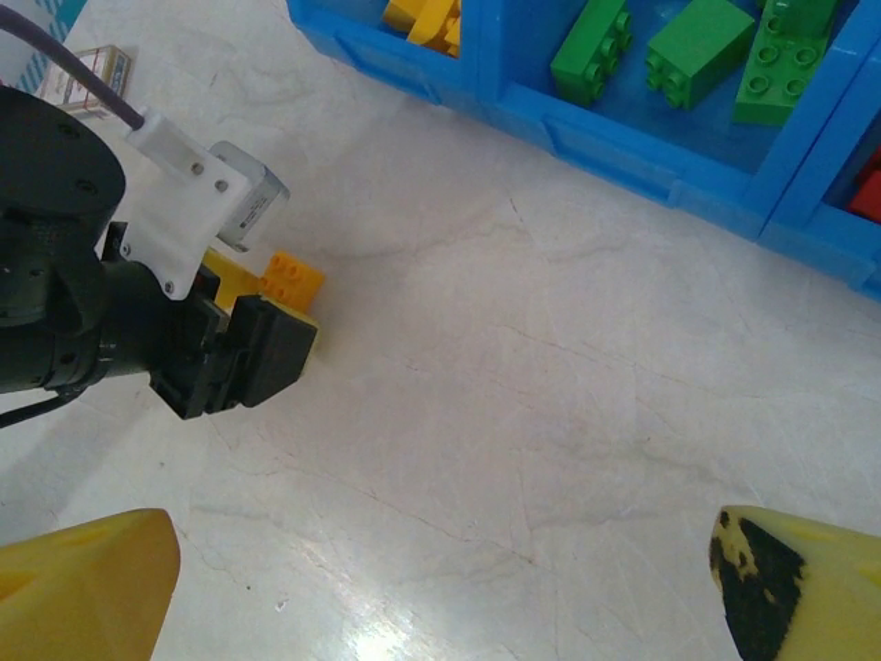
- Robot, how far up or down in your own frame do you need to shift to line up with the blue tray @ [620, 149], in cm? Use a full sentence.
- The up/down offset of the blue tray @ [620, 149] from the tool axis, in the tool frame, is 3.8 cm up.
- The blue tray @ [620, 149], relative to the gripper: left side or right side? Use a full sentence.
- To line up with the blue tray @ [620, 149], the gripper must shift right.
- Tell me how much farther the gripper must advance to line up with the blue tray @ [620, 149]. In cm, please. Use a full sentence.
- The forward distance from the fingertips along the gripper's axis to the blue tray @ [620, 149] is 19.7 cm.
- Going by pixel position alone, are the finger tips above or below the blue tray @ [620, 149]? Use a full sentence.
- In the picture, the finger tips are below the blue tray @ [620, 149].
